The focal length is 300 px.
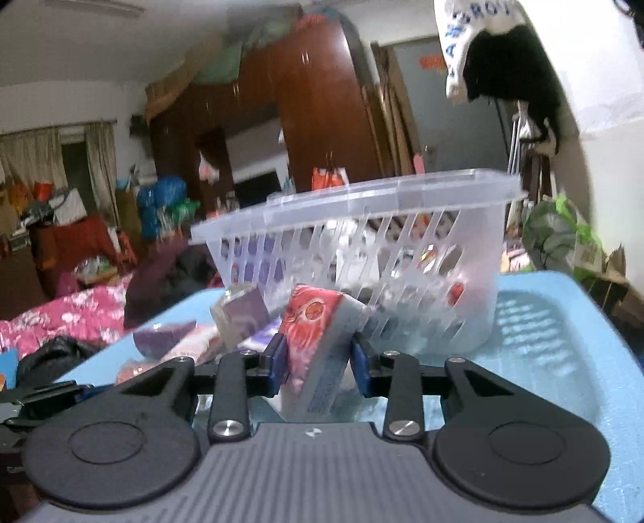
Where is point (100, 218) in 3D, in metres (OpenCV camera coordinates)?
(-2.644, -0.626, 2.906)

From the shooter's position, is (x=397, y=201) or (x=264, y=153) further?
(x=264, y=153)

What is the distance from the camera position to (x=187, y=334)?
0.289 m

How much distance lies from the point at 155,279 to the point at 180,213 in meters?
2.058

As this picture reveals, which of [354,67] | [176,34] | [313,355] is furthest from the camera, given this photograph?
[176,34]

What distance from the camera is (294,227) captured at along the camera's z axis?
8.02 inches

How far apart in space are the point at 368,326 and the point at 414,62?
2.714 m

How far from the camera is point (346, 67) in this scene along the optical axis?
6.694 feet

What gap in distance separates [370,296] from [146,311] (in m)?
1.160

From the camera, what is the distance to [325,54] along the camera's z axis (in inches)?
80.94

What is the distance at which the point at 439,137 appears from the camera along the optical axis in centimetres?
221.9

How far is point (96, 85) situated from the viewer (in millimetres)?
2599

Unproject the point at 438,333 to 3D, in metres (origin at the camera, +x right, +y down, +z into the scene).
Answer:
(0.088, 0.047, 0.207)

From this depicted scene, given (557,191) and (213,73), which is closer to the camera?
(557,191)

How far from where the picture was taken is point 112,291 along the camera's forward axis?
1.461 metres

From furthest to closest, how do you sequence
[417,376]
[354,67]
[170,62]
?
[170,62] → [354,67] → [417,376]

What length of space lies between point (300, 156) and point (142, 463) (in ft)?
8.677

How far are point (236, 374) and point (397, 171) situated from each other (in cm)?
261.8

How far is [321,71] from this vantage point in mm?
2122

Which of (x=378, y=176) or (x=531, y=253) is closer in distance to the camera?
(x=531, y=253)

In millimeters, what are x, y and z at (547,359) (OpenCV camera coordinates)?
(169, 66, 168)

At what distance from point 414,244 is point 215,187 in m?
3.373

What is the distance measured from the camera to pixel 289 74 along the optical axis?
223.9 centimetres
